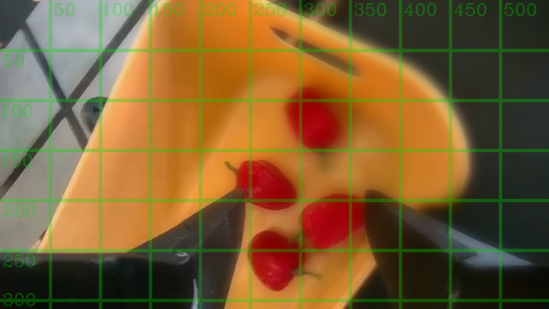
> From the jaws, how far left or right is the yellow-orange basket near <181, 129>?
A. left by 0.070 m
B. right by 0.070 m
A
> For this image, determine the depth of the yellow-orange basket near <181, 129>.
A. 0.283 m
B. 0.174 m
B
